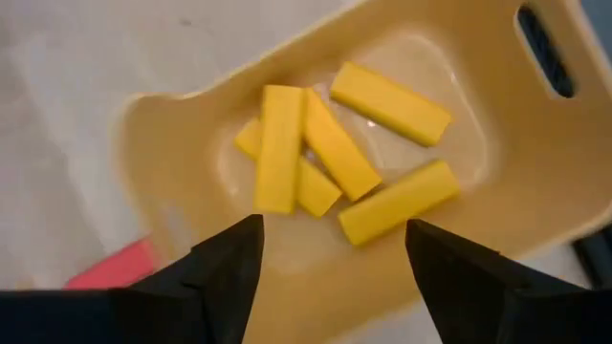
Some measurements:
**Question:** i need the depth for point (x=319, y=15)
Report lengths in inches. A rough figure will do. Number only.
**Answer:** 8

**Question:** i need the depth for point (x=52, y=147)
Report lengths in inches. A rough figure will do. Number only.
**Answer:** 9

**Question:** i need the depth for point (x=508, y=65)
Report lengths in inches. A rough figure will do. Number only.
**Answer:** 6

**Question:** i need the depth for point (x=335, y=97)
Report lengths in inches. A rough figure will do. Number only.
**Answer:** 8

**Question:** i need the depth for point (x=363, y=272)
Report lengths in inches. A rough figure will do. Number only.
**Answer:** 7

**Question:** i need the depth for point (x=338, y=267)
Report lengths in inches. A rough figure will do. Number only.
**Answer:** 8

